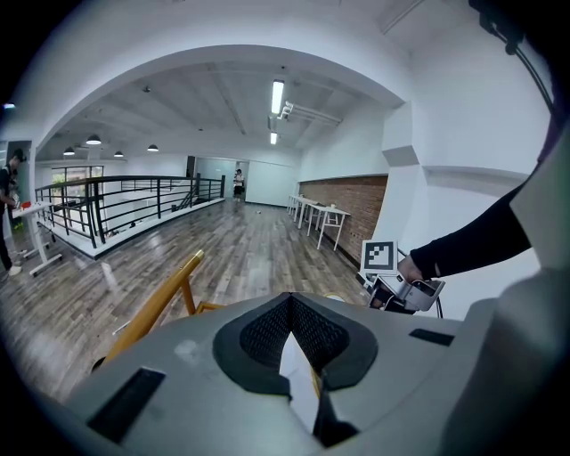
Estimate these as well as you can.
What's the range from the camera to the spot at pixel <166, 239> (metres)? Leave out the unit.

1.765

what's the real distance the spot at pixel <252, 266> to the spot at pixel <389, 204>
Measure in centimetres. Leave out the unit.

176.3

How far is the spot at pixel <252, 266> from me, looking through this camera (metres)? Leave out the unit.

1.617

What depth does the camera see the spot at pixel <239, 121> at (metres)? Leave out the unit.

3.797

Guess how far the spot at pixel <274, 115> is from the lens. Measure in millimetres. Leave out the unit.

2764

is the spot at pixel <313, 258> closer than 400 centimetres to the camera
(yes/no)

yes

